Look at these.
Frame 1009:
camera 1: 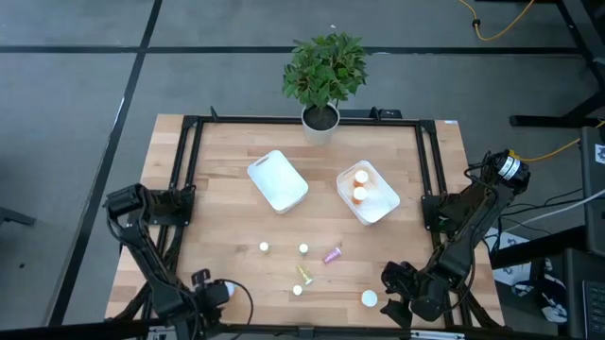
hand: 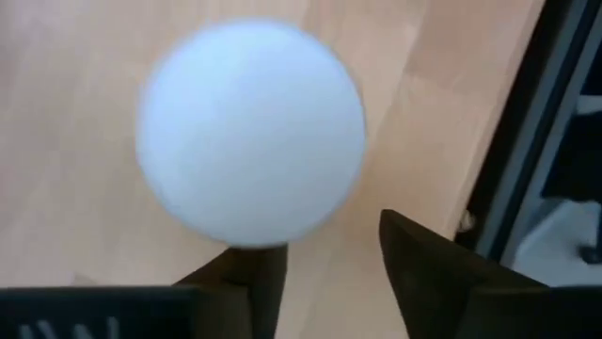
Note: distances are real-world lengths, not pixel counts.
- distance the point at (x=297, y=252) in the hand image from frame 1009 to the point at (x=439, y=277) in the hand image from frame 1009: 67 millimetres
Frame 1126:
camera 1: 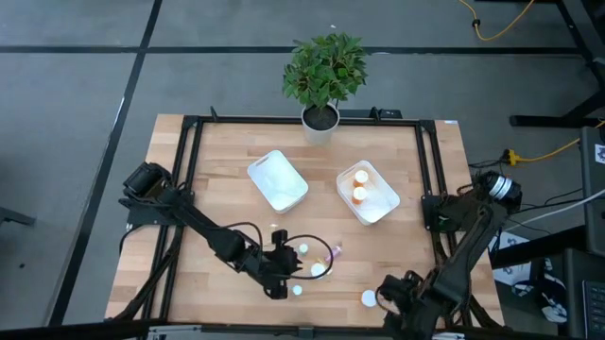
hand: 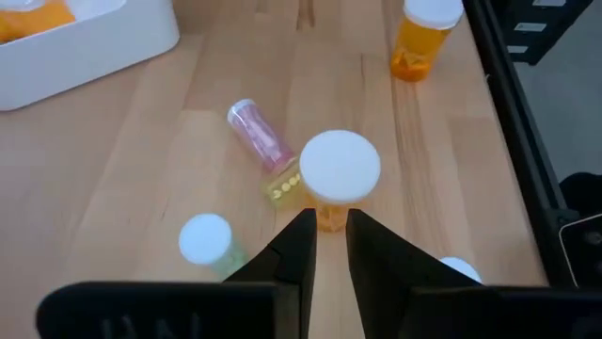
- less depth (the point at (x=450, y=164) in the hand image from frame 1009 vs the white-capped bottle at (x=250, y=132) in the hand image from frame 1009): The white-capped bottle at (x=250, y=132) in the hand image from frame 1009
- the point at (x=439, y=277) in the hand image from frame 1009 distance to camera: 68 millimetres
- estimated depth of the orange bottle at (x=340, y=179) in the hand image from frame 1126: 165 millimetres
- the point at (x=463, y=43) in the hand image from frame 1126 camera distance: 319 millimetres
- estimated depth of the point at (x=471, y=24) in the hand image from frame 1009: 130 millimetres
